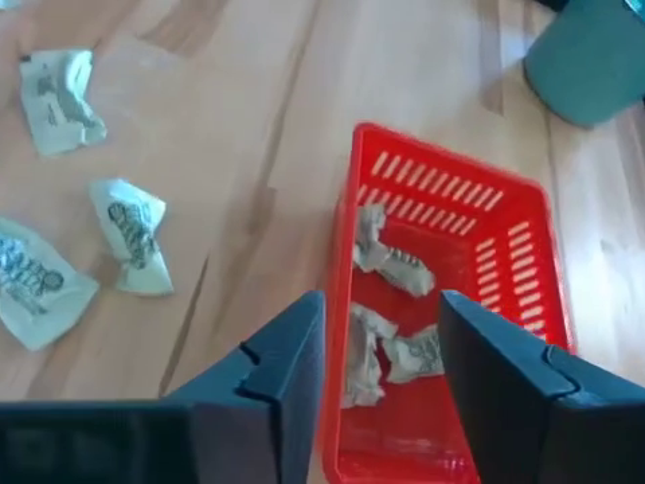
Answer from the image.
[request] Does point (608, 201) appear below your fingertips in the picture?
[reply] No.
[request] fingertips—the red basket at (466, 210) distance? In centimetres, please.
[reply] About 15.3 centimetres from the red basket at (466, 210).
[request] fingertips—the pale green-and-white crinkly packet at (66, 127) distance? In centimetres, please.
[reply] About 18.5 centimetres from the pale green-and-white crinkly packet at (66, 127).
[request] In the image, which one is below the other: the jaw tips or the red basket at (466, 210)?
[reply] In the image, the jaw tips are below the red basket at (466, 210).
